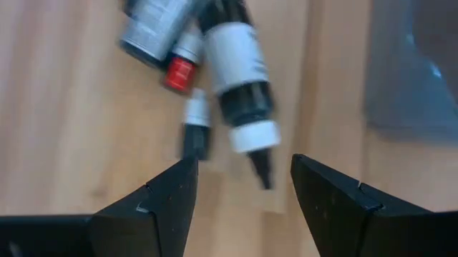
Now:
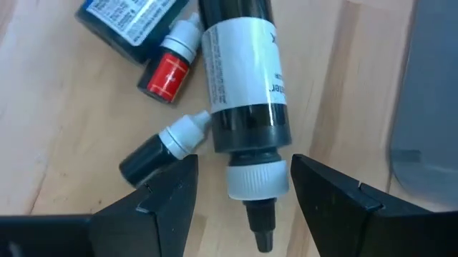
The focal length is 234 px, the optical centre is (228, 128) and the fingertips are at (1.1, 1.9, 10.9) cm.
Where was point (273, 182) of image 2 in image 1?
[264, 136]
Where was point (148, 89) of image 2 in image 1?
[167, 85]
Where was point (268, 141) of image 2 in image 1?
[256, 107]
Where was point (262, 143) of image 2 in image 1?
[252, 109]
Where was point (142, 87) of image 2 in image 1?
[164, 84]
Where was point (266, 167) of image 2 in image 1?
[258, 126]
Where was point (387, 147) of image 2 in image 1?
[362, 102]
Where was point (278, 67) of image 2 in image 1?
[255, 55]
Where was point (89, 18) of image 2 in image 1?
[128, 47]
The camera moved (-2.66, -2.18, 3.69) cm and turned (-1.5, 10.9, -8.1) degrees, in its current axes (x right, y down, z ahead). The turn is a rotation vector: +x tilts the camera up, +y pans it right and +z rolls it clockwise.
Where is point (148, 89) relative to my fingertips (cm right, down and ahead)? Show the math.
Same point in image 1: (167, 85)
Lens distortion: small
Without the rotation = (167, 85) rotated by (1.5, -10.9, 8.1) degrees = (124, 63)
Disparity in y = 63 - 89 = -26 px
Pixels from centre = 63 - 128 = -65 px
Depth = (focal length · move down - pixels from centre · move ahead) / disparity = (234 · (-2.18) - (-65) · 3.69) / (-26) = (-510.12 - (-239.85)) / (-26) = -270.27 / (-26) = 10.4 cm
Right of the camera = (x - centre x) · depth / focal length = (148 - 228) · 10.4 / 234 = -3.6 cm
Down from the camera = (y - centre y) · depth / focal length = (89 - 128) · 10.4 / 234 = -1.7 cm
From the fingertips = (right, down, depth) - fingertips = (-3.6, -1.7, 10.4) - (1.1, 1.9, 10.9) = (-4.7, -3.6, -0.5) cm
Is that point where the fingertips would close? no
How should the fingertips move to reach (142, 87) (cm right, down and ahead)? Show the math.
Same point in image 1: (164, 84)
Lens distortion: small
Without the rotation = (164, 84) rotated by (1.5, -10.9, 8.1) degrees = (121, 62)
Disparity in y = 62 - 87 = -25 px
Pixels from centre = 62 - 128 = -66 px
Depth = (focal length · move down - pixels from centre · move ahead) / disparity = (234 · (-2.18) - (-66) · 3.69) / (-25) = (-510.12 - (-243.54)) / (-25) = -266.58 / (-25) = 10.7 cm
Right of the camera = (x - centre x) · depth / focal length = (142 - 228) · 10.7 / 234 = -3.9 cm
Down from the camera = (y - centre y) · depth / focal length = (87 - 128) · 10.7 / 234 = -1.9 cm
From the fingertips = (right, down, depth) - fingertips = (-3.9, -1.9, 10.7) - (1.1, 1.9, 10.9) = (-5.0, -3.8, -0.2) cm
Is that point where the fingertips would close? no
